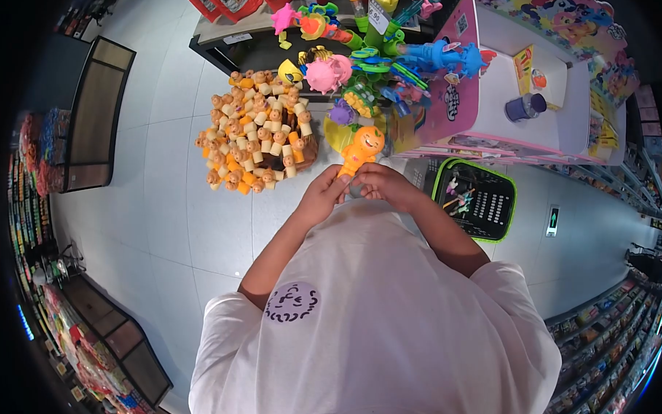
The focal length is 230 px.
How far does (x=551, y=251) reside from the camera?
4.126ft

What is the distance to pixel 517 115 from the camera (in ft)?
1.240

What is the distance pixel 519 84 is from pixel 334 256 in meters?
0.675

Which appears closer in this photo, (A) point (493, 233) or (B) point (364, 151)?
(B) point (364, 151)

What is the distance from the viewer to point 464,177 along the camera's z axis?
48.29 inches

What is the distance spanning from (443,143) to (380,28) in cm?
51.8

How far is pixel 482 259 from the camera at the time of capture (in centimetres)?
34.1

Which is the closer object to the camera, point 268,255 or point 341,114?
point 268,255

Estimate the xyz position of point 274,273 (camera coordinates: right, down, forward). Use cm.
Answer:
(-10.6, 12.2, 39.5)

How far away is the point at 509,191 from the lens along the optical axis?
920mm

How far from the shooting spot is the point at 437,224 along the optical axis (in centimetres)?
38.5

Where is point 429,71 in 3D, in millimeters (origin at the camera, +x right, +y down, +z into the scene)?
(206, -293, 384)

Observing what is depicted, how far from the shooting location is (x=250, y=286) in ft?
1.239

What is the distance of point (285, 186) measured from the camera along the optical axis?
135.1 centimetres

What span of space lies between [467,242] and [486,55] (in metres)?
0.430

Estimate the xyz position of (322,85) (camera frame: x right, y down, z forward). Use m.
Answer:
(-0.016, -0.192, 0.317)

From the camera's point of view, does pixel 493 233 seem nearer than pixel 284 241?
No

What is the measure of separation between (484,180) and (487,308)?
1.196 meters

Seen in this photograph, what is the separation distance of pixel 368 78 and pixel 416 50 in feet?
0.522

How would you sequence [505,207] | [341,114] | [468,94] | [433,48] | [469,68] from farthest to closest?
[505,207]
[341,114]
[468,94]
[433,48]
[469,68]

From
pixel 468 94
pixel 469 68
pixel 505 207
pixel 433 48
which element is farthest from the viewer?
pixel 505 207

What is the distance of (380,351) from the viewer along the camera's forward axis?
178 mm

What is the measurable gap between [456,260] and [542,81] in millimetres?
605
